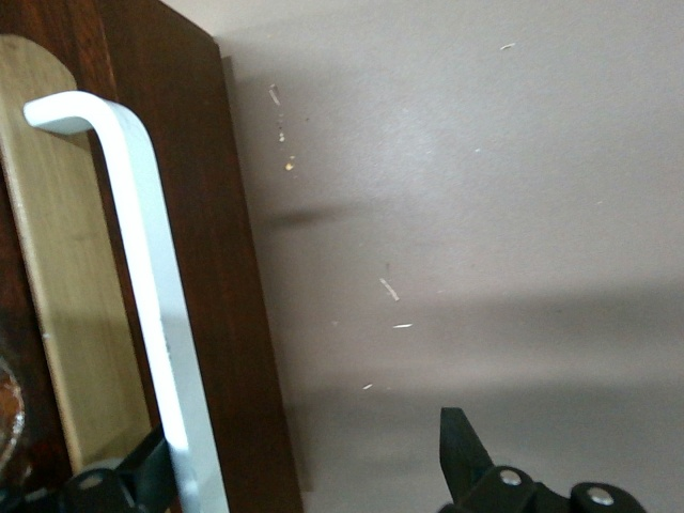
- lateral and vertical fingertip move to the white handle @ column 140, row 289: Left by 5.2 centimeters and up by 5.7 centimeters
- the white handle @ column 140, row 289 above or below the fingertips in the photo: Above
